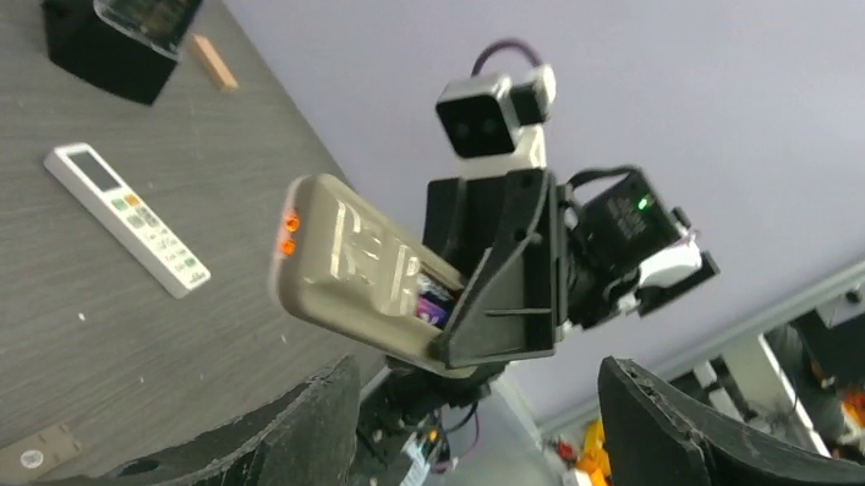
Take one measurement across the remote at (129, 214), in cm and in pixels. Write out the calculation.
True span ~ 3.7 cm
Edge pixels: (111, 233), (143, 202)
Span in pixels = sqrt((143 - 111)**2 + (233 - 202)**2) = 45 px
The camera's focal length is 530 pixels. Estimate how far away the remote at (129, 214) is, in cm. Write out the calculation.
Depth = focal length * true span / span in pixels = 530 * 3.7 / 45 = 43.6 cm
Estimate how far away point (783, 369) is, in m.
1.01
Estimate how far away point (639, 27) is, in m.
0.76
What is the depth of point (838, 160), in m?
0.76
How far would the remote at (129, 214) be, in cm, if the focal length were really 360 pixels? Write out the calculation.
Depth = focal length * true span / span in pixels = 360 * 3.7 / 45 = 29.6 cm
